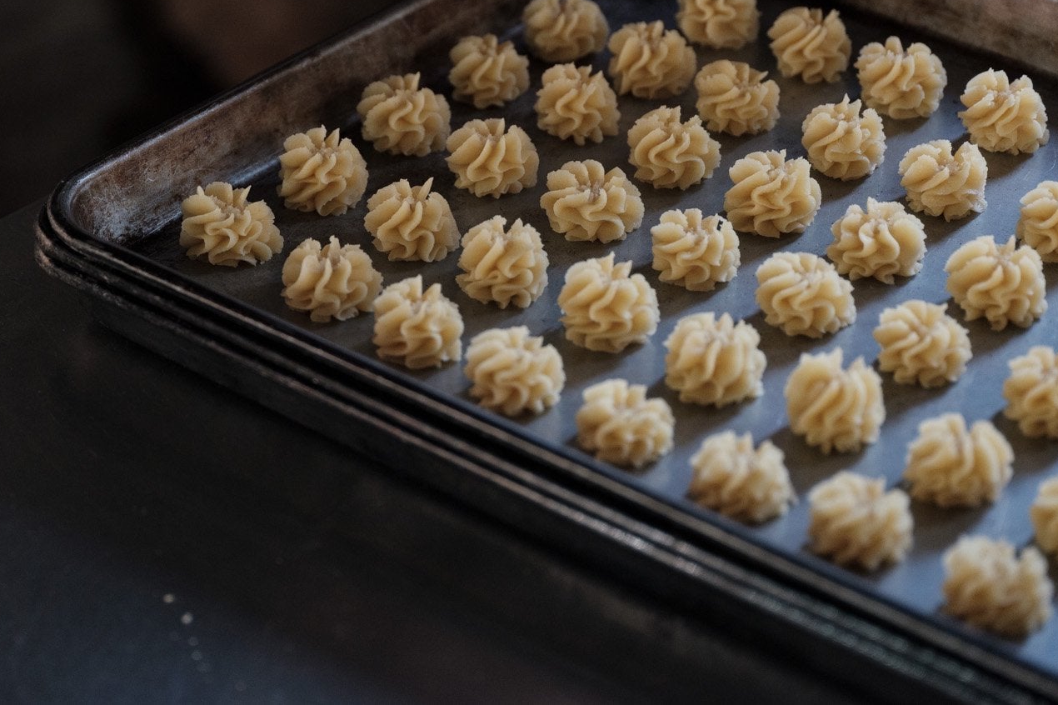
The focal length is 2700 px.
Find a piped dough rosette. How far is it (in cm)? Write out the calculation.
Pixel: (957, 462)
Endpoints: (905, 465), (1014, 460)
Apparent span = √((1014 − 905)² + (465 − 460)²) = 109 px
True span ≈ 3.5 cm
Distance = focal length × true span ÷ apparent span = 2700 × 3.5 ÷ 109 = 86.7 cm
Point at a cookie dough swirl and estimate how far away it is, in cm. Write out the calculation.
Pixel: (834, 402)
Endpoints: (797, 358), (869, 443)
Apparent span = √((869 − 797)² + (443 − 358)²) = 111 px
True span ≈ 3.6 cm
Distance = focal length × true span ÷ apparent span = 2700 × 3.6 ÷ 111 = 87.6 cm
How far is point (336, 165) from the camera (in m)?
1.005
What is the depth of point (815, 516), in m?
0.843
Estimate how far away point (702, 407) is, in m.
0.911
